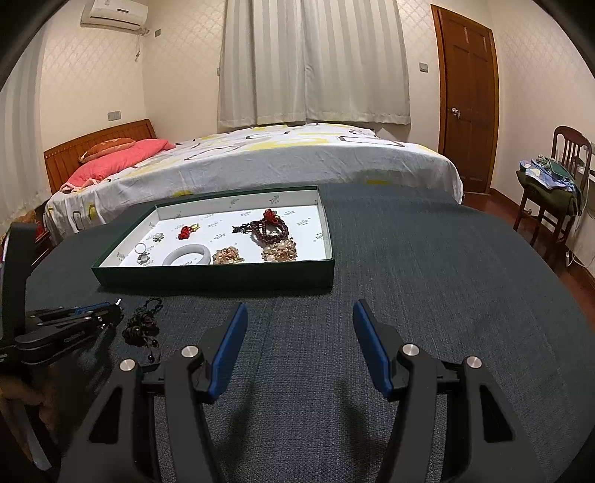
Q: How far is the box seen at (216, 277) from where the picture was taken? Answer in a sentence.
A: That's 21.7 centimetres.
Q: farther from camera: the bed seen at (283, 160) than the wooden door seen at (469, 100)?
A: Nope
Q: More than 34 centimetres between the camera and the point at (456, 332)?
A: Nope
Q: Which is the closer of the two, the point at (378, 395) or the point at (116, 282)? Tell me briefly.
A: the point at (378, 395)
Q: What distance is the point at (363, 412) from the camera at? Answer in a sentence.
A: The depth is 12.0 centimetres.
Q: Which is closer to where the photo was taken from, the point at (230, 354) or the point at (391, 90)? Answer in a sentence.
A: The point at (230, 354) sits closer.
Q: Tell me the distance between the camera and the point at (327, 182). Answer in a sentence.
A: The depth is 58.5 centimetres.
